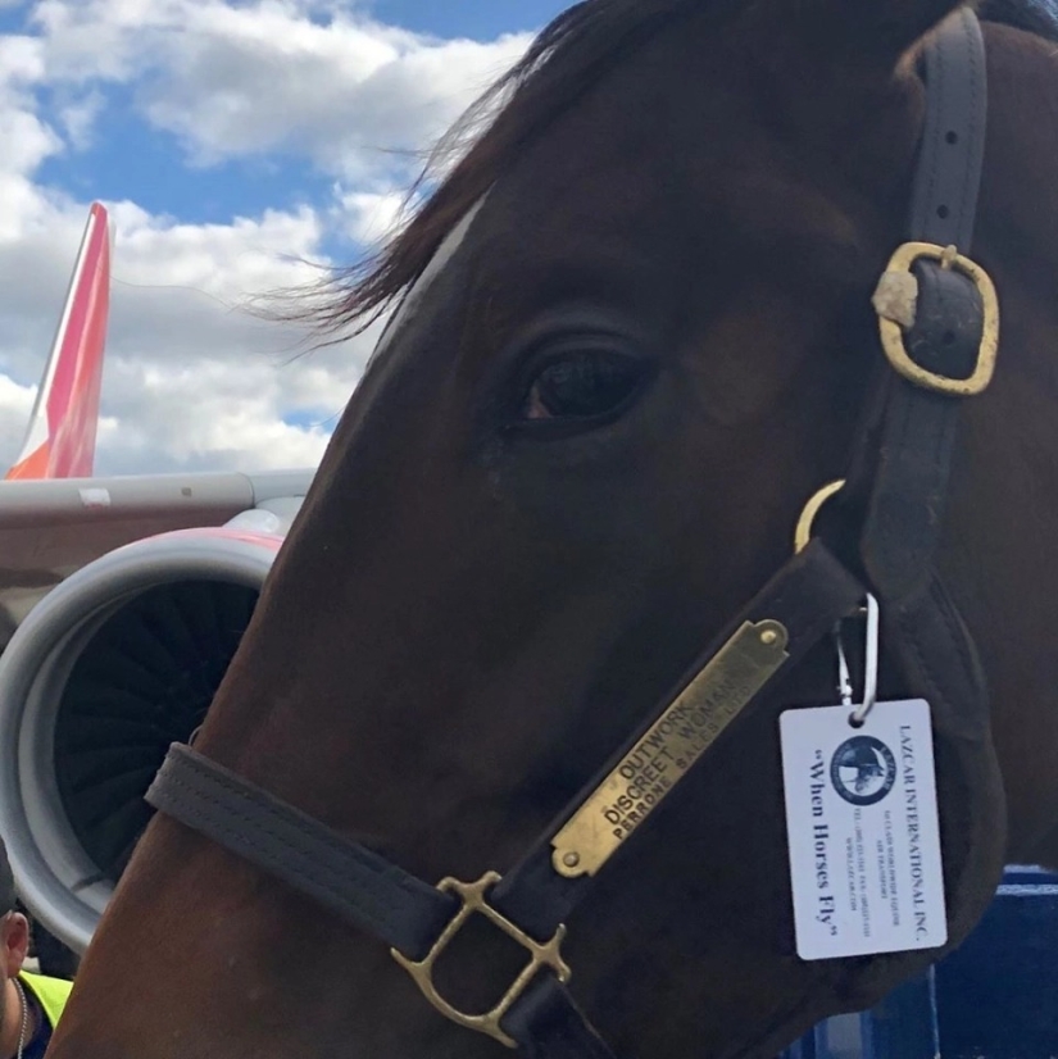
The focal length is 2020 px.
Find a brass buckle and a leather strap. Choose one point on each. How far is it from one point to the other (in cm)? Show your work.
Brass buckle: at (511, 931), depth ≈ 67.9 cm
Leather strap: at (804, 625), depth ≈ 67.7 cm
Offset across the image ≈ 14.3 cm
Depth offset = 67.9 - 67.7 = 0.2 cm
Distance = √(offset across the image² + depth offset²) = √(14.3² + 0.2²) = 14.3 cm
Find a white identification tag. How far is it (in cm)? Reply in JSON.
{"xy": [863, 830], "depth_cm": 69.7}
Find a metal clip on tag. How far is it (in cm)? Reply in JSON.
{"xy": [867, 667], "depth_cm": 68.3}
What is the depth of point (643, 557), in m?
0.686
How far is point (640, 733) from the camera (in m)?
0.679
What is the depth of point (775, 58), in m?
0.730
